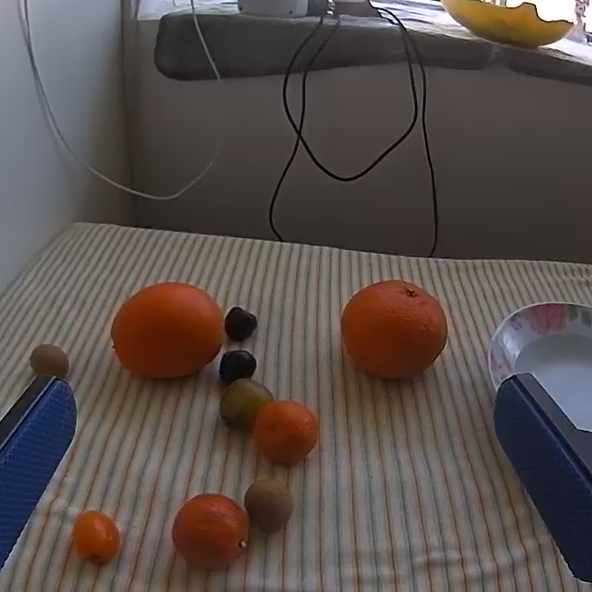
Not the length, the width: how wide is the tiny orange fruit near (285, 431)?
1.4 inches
Which is the more distant of the small brown fruit near (266, 501) and the green fruit near (244, 398)?
the green fruit
